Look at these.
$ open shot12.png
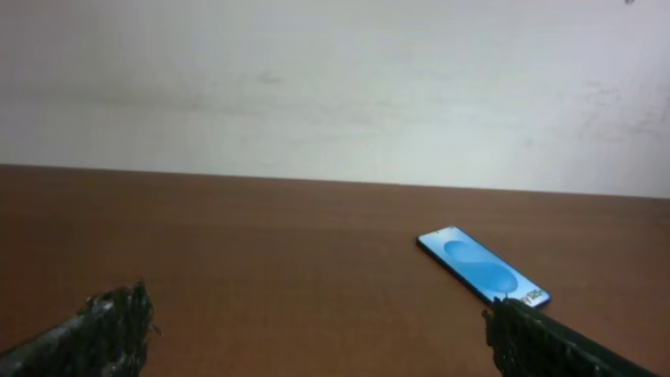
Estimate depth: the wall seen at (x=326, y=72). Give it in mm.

562mm

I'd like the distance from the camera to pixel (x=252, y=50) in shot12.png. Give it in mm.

538mm

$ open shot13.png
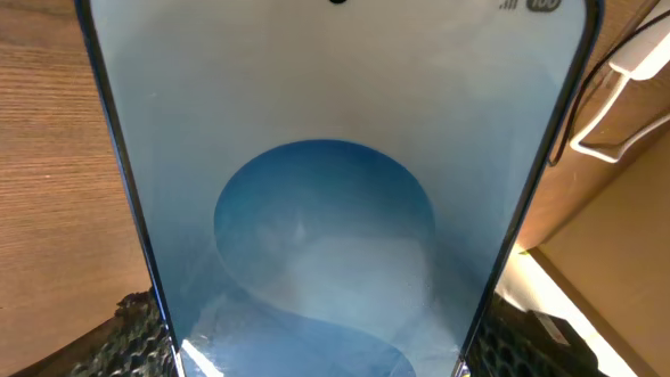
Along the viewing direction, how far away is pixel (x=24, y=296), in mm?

213mm

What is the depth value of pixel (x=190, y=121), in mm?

63mm

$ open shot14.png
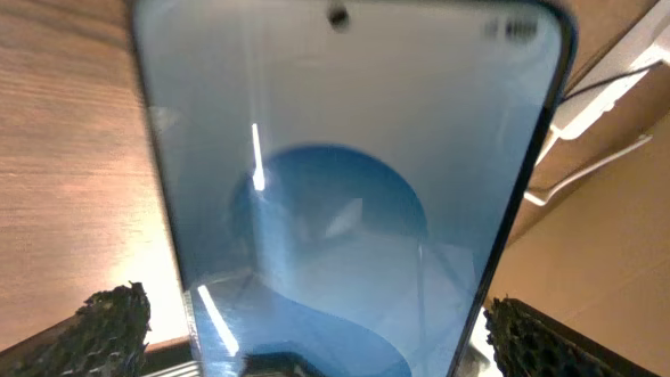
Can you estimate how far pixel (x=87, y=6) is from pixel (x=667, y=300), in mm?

851mm

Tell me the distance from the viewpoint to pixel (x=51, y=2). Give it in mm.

127mm

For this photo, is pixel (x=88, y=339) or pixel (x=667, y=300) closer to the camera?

pixel (x=88, y=339)

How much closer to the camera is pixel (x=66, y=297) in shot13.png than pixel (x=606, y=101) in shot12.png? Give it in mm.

391mm

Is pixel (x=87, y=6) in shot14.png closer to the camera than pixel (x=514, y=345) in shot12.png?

no

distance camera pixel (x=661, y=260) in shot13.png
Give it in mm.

654mm

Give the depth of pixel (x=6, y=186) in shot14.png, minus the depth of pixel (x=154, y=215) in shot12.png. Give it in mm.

-341mm

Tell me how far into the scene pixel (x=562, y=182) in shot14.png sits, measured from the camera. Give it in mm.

629mm

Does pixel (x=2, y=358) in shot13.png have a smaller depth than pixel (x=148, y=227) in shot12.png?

yes

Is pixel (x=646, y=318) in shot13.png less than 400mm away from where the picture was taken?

no

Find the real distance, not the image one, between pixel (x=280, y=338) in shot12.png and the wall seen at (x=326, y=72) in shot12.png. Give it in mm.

384mm

